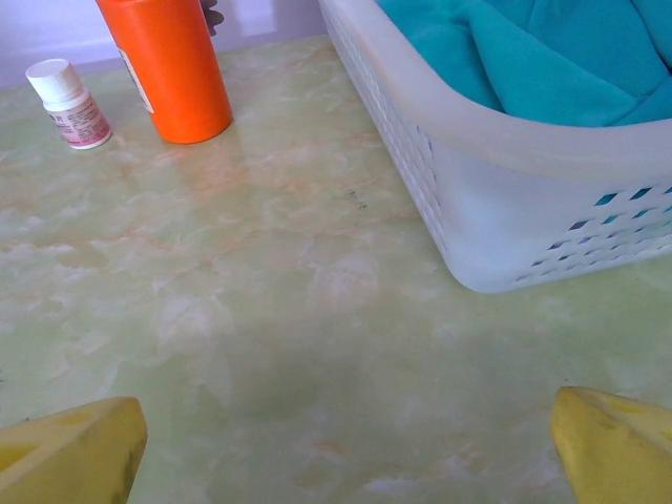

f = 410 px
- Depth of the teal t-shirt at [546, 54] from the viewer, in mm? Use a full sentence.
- The teal t-shirt at [546, 54] is at a depth of 185 mm.
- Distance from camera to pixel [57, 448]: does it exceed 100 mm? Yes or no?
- No.
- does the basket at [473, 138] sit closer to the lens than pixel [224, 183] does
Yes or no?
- Yes.
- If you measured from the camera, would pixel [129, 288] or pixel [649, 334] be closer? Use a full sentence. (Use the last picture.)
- When pixel [129, 288] and pixel [649, 334] are compared by distance to the camera, the closer is pixel [649, 334].
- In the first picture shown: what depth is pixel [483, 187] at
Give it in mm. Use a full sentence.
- The distance between the lens and pixel [483, 187] is 117 mm.
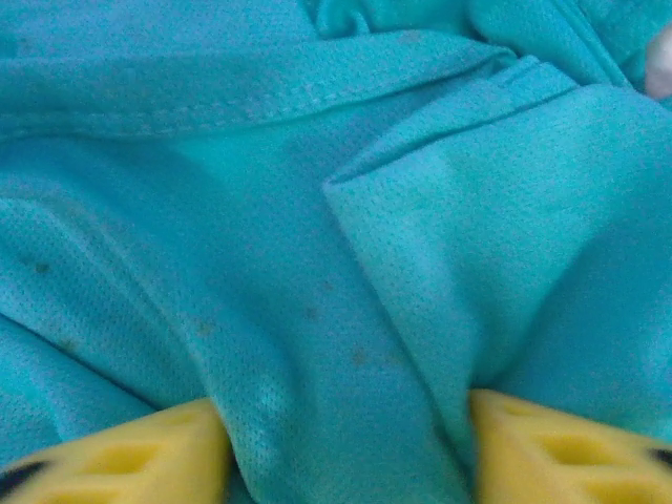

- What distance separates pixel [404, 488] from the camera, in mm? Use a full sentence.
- Seen from the camera, pixel [404, 488] lies at a depth of 82 mm.
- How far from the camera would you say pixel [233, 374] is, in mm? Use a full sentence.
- Pixel [233, 374] is at a depth of 81 mm.
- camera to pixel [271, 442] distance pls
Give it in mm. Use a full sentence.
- Pixel [271, 442] lies at roughly 79 mm from the camera.
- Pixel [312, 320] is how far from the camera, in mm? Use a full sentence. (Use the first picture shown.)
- The distance between the lens and pixel [312, 320] is 179 mm.
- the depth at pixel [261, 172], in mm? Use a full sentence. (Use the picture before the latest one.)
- The picture puts pixel [261, 172] at a depth of 248 mm.
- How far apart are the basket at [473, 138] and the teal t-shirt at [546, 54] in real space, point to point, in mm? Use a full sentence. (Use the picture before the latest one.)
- The actual distance between the basket at [473, 138] and the teal t-shirt at [546, 54] is close to 141 mm.
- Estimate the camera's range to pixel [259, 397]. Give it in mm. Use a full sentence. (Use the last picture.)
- The distance between the lens and pixel [259, 397] is 80 mm.
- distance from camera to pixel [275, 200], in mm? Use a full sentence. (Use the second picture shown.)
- The depth of pixel [275, 200] is 95 mm.
